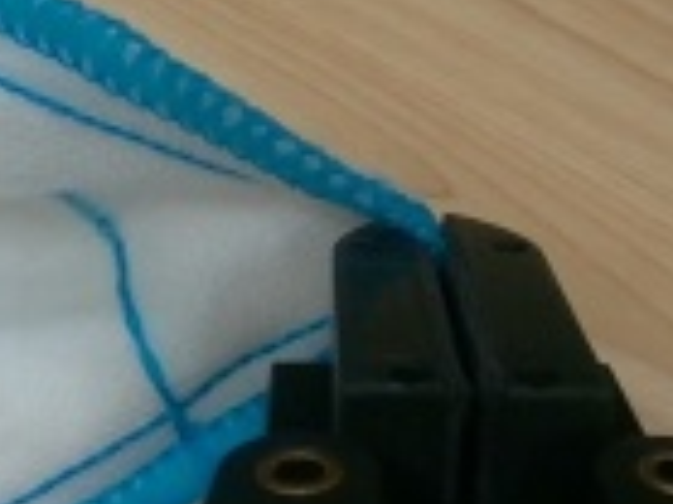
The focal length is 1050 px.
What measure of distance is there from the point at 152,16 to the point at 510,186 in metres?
0.08

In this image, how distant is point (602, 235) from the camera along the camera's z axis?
196 millimetres

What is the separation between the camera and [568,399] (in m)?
0.08

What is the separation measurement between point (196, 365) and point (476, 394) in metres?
0.09

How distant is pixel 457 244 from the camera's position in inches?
4.61

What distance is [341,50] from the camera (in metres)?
0.21

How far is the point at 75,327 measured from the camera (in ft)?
0.56

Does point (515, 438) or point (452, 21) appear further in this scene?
point (452, 21)

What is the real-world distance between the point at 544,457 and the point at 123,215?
0.11 metres

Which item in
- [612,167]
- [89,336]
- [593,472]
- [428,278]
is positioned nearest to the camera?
[593,472]

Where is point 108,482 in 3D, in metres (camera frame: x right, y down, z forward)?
(-0.035, 0.036, 0.163)

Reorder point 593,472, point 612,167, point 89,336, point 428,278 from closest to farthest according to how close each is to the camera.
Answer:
point 593,472
point 428,278
point 89,336
point 612,167

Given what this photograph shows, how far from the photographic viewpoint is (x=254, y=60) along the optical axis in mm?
206

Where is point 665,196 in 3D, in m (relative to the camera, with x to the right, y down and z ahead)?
(0.063, -0.011, 0.202)

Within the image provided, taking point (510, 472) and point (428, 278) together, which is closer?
point (510, 472)

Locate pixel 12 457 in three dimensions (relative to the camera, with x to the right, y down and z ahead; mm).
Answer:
(-51, 32, 163)

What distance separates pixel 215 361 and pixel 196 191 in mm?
29

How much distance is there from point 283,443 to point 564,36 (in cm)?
15.9

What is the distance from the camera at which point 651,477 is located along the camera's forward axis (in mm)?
75

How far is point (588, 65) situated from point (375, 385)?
5.85 inches

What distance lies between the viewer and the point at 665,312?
0.624ft

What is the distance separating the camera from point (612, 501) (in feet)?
0.23

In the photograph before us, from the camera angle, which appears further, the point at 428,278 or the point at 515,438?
the point at 428,278
